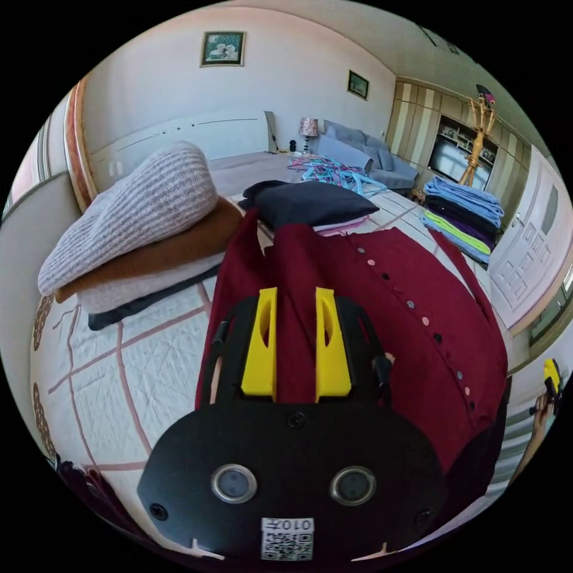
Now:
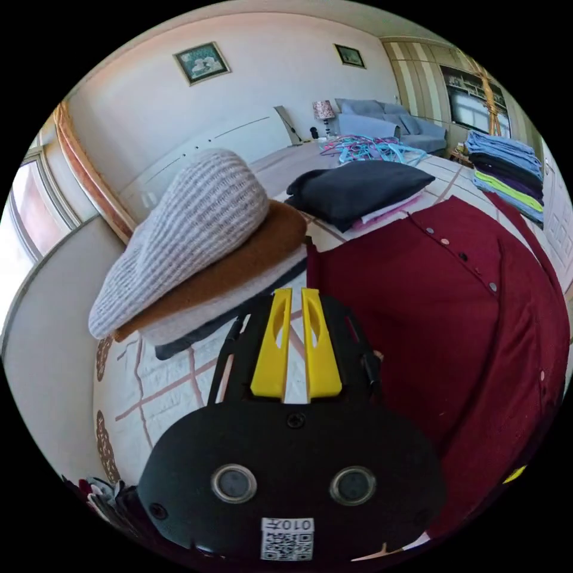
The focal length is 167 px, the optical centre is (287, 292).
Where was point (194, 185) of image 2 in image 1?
[159, 171]
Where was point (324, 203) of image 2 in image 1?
[270, 212]
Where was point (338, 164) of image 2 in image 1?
[300, 180]
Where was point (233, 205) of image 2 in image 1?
[184, 195]
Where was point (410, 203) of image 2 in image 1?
[350, 226]
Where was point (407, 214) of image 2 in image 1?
[345, 235]
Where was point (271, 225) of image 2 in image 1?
[214, 219]
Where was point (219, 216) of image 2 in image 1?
[170, 201]
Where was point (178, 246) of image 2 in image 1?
[130, 220]
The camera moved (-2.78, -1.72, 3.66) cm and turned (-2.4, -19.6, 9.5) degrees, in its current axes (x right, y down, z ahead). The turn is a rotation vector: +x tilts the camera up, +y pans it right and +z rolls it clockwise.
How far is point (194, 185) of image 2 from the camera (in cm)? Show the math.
In image 1: (159, 171)
Lens distortion: too large to triangulate
Estimated depth ≈ 14.8 cm
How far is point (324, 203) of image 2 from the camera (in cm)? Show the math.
In image 1: (270, 212)
Lens distortion: too large to triangulate
Estimated depth ≈ 33.9 cm
